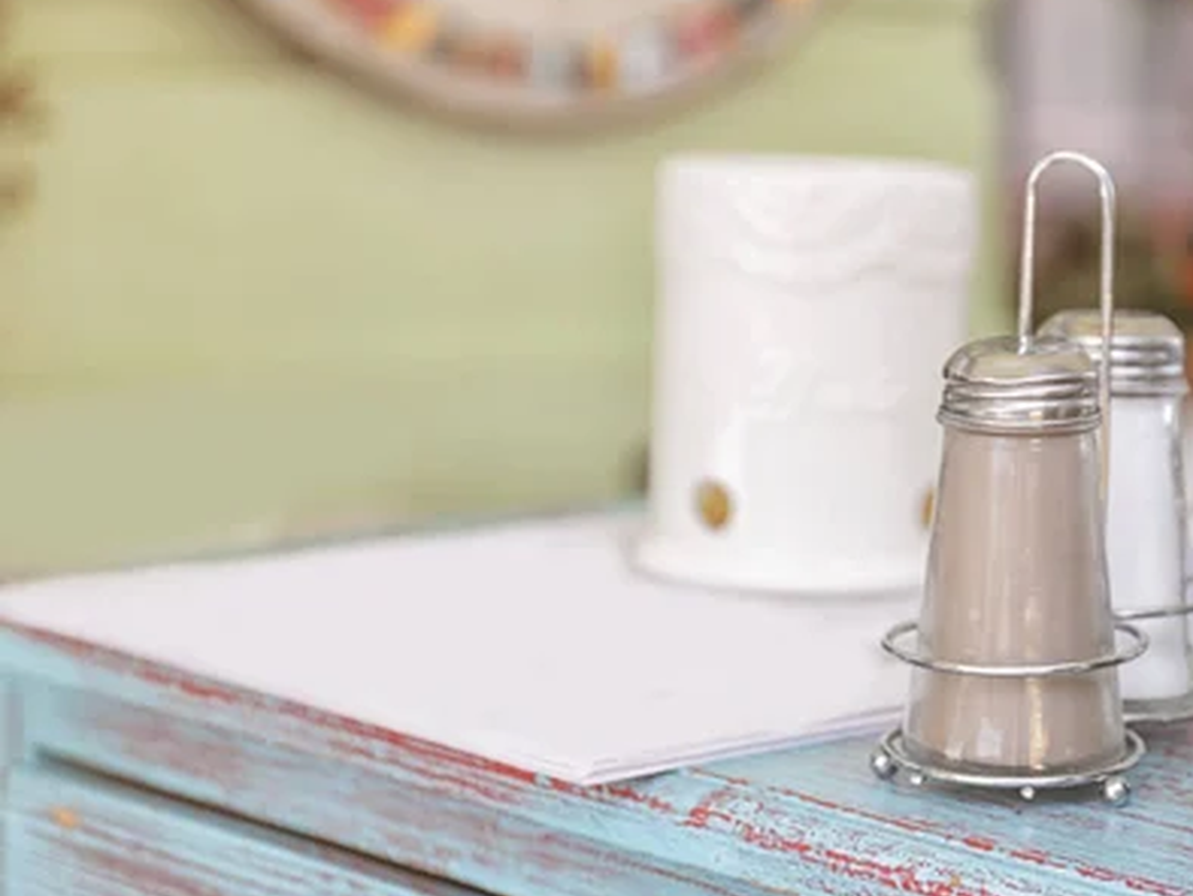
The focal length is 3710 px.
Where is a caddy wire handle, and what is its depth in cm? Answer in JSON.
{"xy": [1103, 283], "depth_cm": 94.9}
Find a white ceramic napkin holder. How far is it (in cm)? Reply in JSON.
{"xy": [803, 367], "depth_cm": 118.1}
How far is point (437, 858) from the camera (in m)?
0.986
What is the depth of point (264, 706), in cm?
102.2
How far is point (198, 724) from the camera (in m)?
1.058
